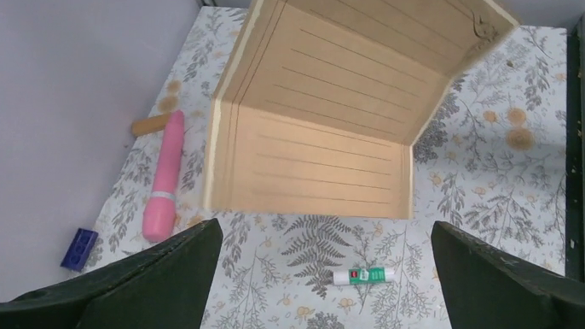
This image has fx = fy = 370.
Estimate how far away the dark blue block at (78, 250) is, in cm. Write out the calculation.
Real span ≈ 6.2 cm
Edges: (70, 268), (89, 230)
Apparent span = √((89 - 70)² + (268 - 230)²) = 42 px
Depth = focal length · real span / apparent span = 370 · 6.2 / 42 = 54.6 cm
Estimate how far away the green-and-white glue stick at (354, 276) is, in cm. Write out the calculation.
Real span ≈ 8.4 cm
Edges: (332, 278), (394, 274)
Apparent span = √((394 - 332)² + (278 - 274)²) = 62 px
Depth = focal length · real span / apparent span = 370 · 8.4 / 62 = 50.1 cm
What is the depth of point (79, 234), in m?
0.58
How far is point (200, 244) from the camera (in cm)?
12.7
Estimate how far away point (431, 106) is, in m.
0.29
